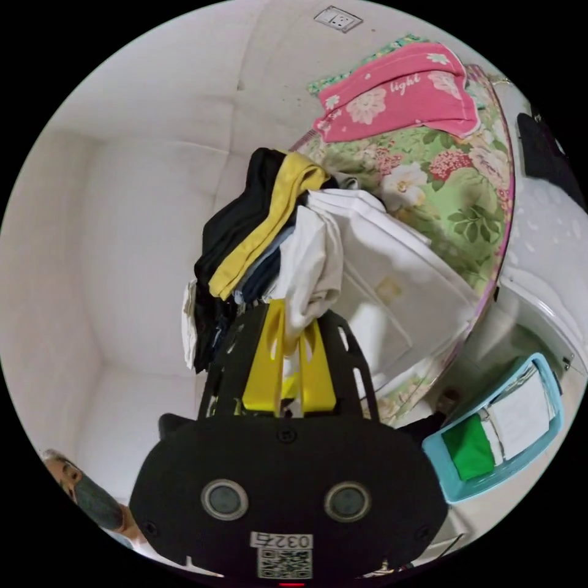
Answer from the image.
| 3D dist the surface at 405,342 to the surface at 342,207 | 0.17 m |
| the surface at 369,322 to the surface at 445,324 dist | 0.07 m |
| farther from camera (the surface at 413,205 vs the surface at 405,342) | the surface at 413,205 |
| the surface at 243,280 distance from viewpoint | 0.36 m |
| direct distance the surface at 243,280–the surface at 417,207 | 0.37 m |
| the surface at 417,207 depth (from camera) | 0.22 m |
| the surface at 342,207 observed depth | 0.19 m |
